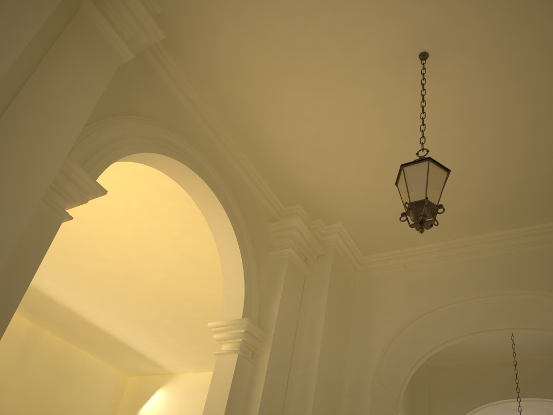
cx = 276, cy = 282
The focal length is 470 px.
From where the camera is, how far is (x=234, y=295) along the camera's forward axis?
6.70 meters

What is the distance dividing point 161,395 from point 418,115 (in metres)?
13.1

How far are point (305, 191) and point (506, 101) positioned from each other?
9.90ft

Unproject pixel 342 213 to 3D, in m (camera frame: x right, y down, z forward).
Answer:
(1.08, -1.14, 7.76)

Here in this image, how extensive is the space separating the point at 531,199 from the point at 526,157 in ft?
2.72

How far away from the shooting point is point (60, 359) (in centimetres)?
1518

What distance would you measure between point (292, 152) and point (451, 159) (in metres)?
2.20

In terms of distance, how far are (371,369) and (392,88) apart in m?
4.16

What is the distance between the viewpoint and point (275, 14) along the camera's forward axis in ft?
17.1

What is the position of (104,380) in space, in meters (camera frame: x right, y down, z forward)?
(-6.00, 3.39, 16.51)

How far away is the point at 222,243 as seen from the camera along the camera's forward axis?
6.77 m

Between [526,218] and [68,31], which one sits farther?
[526,218]

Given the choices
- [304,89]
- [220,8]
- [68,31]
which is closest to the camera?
[68,31]

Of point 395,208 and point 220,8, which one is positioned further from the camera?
point 395,208

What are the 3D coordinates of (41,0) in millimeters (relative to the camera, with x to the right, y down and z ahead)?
(-1882, -2261, 3784)

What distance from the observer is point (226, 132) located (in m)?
6.69

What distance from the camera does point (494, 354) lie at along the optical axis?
10948mm

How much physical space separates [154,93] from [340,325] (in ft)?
14.6

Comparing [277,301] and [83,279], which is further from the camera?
[83,279]

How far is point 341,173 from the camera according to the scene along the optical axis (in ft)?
23.0

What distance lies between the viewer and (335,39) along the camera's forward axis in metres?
5.32

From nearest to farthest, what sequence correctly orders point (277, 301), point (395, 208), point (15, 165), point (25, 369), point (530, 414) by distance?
point (15, 165), point (277, 301), point (395, 208), point (530, 414), point (25, 369)

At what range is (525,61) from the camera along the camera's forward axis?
5177 millimetres
